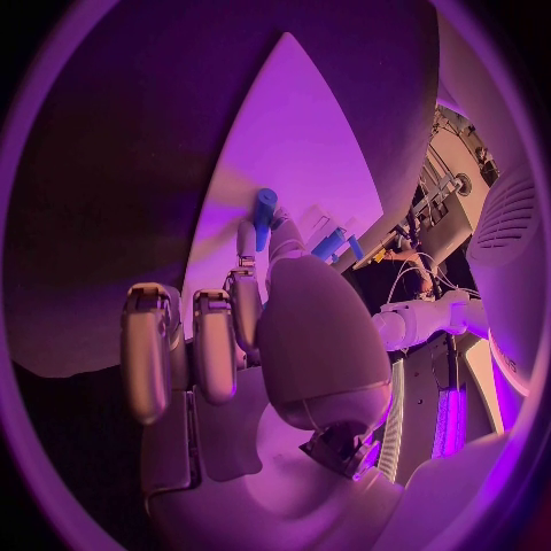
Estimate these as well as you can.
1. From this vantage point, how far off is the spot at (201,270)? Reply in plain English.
The distance from the camera to the spot at (201,270) is 14.3 centimetres.
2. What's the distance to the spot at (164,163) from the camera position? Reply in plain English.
The camera is separated from the spot at (164,163) by 6.1 centimetres.
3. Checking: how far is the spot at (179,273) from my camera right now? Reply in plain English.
The spot at (179,273) is at a depth of 13.4 centimetres.
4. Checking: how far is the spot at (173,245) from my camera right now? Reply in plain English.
From where the picture was taken, the spot at (173,245) is about 10.6 centimetres away.
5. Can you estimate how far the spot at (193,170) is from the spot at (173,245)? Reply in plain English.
The distance of the spot at (173,245) from the spot at (193,170) is about 5.4 centimetres.
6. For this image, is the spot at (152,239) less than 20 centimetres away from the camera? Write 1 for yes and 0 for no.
1
